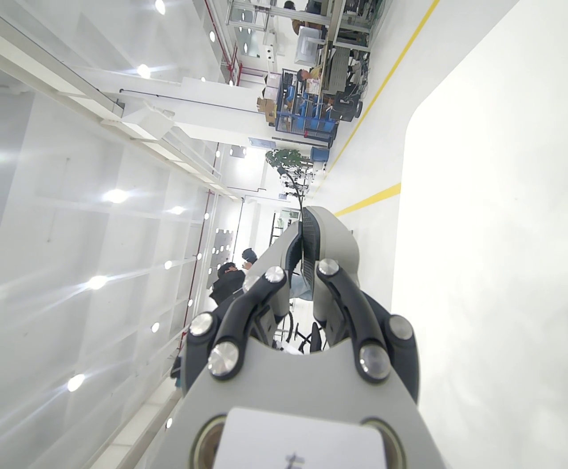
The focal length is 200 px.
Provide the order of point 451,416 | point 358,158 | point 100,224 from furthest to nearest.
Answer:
point 100,224 > point 358,158 > point 451,416

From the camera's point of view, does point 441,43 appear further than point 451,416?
Yes

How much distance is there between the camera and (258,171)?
23.730 ft

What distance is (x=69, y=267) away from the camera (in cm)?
344.1

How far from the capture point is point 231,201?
737.5cm

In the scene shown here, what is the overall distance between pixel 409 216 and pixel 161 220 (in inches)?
245.57

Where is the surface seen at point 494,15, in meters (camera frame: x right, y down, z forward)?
(1.047, -1.102, 1.057)

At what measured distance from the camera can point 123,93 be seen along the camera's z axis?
3750 millimetres

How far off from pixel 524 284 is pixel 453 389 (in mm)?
165

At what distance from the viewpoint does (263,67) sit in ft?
21.75

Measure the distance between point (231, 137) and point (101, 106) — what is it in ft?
7.46

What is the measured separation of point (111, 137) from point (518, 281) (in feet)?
18.92

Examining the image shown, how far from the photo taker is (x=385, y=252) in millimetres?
1855

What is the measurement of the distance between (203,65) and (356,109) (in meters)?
5.05

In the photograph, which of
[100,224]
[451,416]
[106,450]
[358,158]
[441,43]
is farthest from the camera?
[106,450]

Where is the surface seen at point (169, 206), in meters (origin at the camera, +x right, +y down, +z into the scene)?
(-3.688, -0.358, 5.519)

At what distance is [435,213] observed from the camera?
337mm

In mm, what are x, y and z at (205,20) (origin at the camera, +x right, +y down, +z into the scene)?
(-2561, -5335, 5317)

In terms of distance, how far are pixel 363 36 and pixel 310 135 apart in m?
2.02

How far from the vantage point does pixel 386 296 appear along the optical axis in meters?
1.74

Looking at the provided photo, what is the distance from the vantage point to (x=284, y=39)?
511.1 cm

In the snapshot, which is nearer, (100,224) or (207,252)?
(100,224)

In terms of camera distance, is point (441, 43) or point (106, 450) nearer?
point (441, 43)
